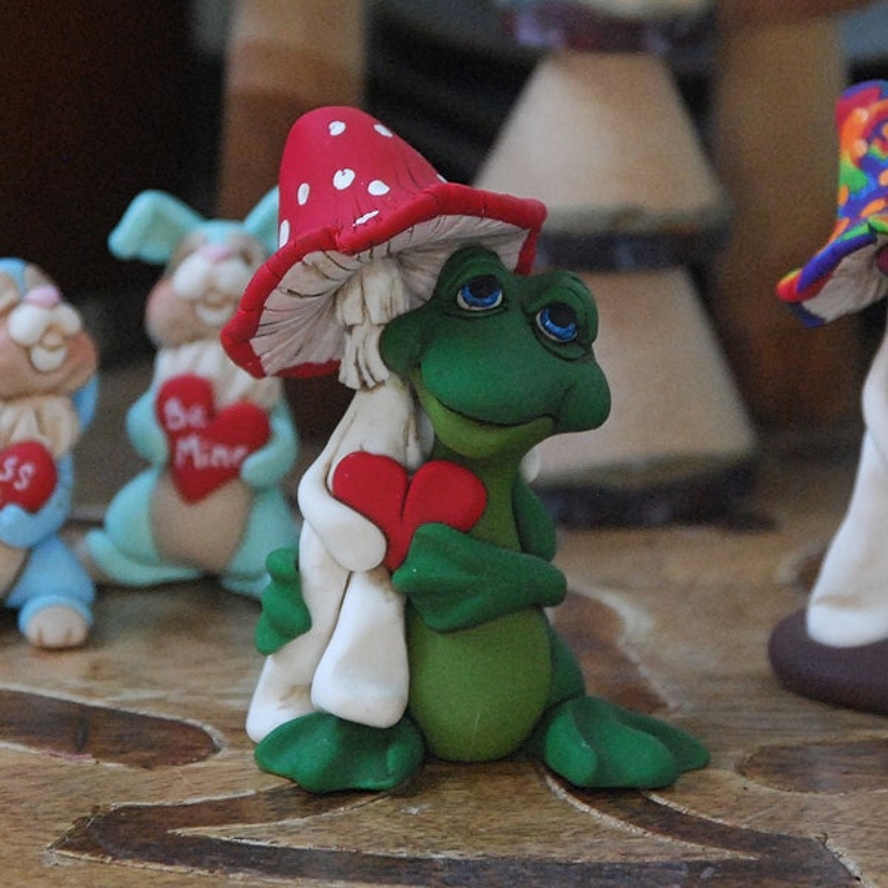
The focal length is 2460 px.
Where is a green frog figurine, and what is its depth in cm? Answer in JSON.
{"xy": [478, 552], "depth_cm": 32.0}
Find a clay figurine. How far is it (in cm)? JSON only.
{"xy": [425, 481], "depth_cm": 32.2}
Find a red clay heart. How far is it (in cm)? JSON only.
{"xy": [407, 496], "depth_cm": 32.2}
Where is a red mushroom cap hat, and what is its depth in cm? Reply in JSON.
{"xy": [358, 228], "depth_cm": 30.8}
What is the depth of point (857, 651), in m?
0.351
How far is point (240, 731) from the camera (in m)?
0.338
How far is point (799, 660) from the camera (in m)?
0.356
